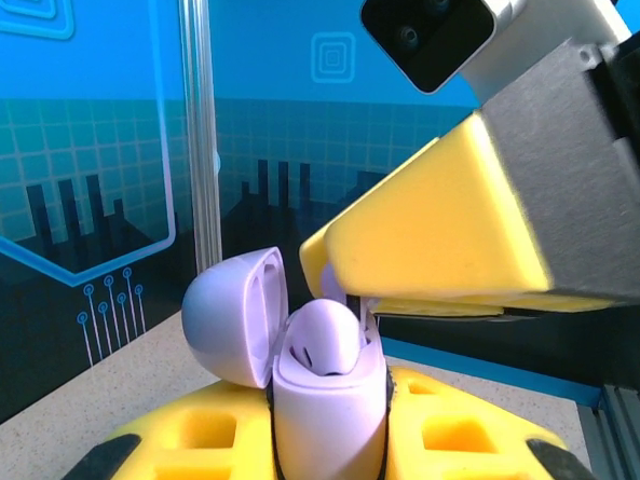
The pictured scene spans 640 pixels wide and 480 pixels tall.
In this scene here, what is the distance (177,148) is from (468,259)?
77.2cm

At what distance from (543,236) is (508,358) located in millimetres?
706

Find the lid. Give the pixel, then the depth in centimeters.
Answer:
(234, 315), 7.0 centimeters

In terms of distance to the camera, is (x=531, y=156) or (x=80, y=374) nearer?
(x=531, y=156)

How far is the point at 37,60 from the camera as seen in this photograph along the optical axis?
0.529 m

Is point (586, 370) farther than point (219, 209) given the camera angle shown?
No

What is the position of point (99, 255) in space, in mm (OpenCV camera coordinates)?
(-342, 23, 654)

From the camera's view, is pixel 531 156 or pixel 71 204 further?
pixel 71 204

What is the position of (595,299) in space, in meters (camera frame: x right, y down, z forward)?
(0.050, 0.011, 0.075)

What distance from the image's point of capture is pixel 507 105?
0.076 meters

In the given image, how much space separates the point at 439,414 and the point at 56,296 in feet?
2.162

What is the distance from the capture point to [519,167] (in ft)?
0.244

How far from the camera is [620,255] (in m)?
0.077

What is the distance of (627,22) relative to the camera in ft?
1.676

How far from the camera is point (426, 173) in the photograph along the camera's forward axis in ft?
0.252

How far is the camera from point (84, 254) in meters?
0.631

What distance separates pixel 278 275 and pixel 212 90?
75.8cm

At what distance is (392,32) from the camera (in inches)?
5.55
